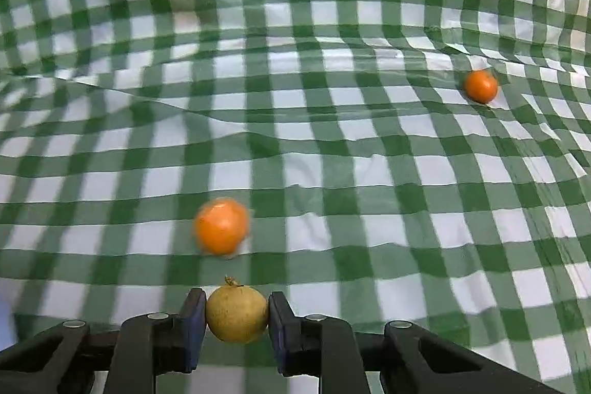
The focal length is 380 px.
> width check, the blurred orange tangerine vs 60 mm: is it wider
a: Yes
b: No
b: No
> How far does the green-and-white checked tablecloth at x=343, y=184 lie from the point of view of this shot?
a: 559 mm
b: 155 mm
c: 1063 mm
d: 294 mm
d: 294 mm
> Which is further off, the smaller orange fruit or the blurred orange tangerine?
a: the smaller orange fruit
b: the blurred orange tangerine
a: the smaller orange fruit
